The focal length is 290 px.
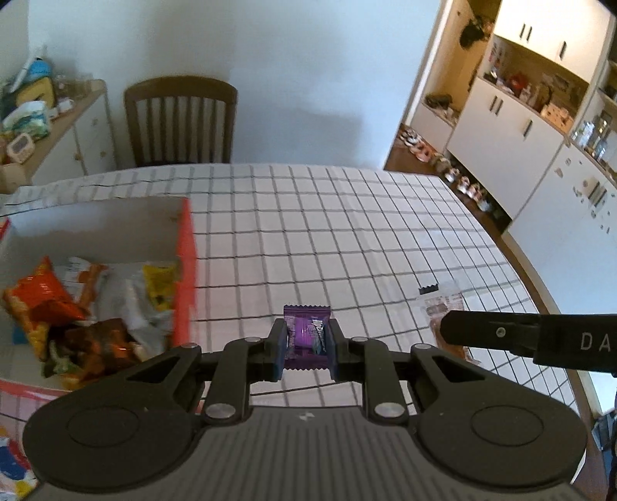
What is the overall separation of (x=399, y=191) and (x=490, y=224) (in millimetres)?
1871

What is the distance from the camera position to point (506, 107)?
1.538 metres

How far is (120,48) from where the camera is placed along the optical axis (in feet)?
2.093

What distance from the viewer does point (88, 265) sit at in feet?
0.926

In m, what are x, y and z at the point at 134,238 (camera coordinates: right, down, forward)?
(-0.208, -0.022, 0.306)

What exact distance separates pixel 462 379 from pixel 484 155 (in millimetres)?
2415

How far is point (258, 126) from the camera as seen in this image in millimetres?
1052

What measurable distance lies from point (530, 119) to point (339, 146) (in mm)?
1499

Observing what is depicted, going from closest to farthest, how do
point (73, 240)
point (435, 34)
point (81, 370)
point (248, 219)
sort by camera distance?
1. point (81, 370)
2. point (73, 240)
3. point (248, 219)
4. point (435, 34)

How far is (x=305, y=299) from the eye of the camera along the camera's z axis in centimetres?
35.4

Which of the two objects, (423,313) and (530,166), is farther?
(530,166)

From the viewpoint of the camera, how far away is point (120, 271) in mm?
318

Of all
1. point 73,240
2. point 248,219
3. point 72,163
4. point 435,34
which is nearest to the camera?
point 73,240

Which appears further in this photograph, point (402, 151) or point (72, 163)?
point (402, 151)

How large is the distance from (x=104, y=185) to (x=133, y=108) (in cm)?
62.0

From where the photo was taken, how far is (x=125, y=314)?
24.7 cm

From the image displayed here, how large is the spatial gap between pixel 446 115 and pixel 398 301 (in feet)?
8.401

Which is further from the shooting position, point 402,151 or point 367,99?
point 402,151

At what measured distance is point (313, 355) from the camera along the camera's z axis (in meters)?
0.126

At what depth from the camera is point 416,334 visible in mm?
345

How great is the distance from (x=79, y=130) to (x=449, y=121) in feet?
8.685

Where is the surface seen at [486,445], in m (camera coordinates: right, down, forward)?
(0.037, 0.038, 0.041)

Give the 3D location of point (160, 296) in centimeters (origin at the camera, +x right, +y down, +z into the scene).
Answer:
(-15.8, 4.3, 28.7)
